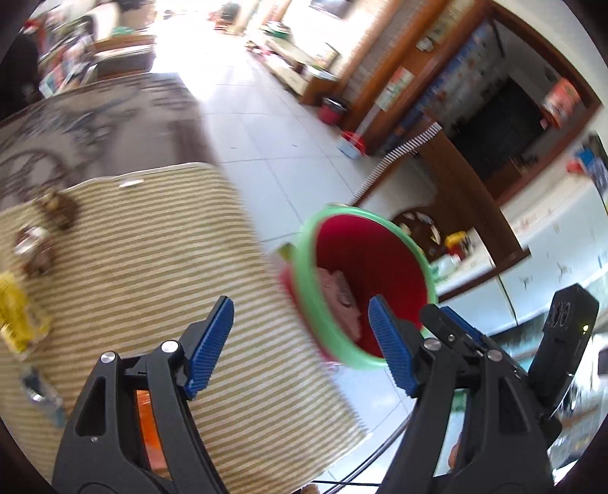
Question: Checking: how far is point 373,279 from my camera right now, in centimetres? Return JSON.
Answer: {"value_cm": 43.2}

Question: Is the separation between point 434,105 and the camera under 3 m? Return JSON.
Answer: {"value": true}

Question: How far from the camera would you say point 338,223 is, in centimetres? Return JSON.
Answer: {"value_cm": 35.6}

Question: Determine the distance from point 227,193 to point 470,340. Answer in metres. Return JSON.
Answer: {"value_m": 0.332}

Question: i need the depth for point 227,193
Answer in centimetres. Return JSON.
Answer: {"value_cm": 32.4}

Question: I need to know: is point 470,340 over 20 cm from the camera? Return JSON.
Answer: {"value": false}

